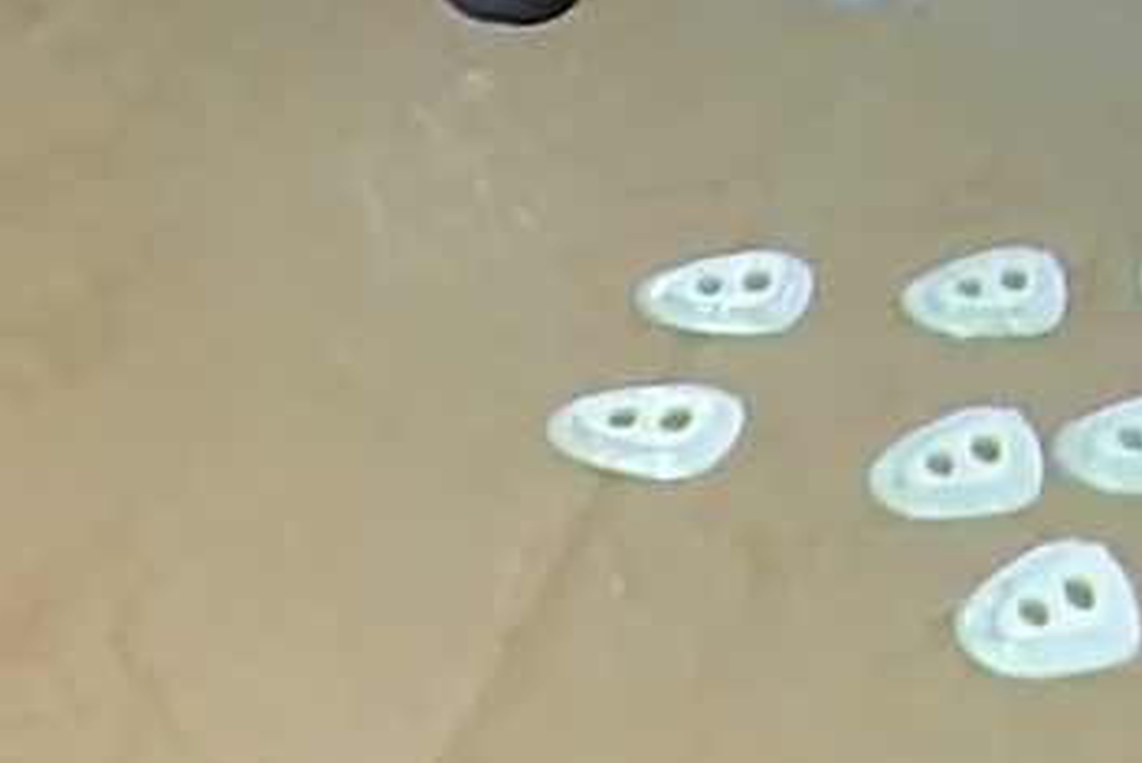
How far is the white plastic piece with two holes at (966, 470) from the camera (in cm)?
25.5
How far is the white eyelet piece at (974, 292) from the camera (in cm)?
28.6
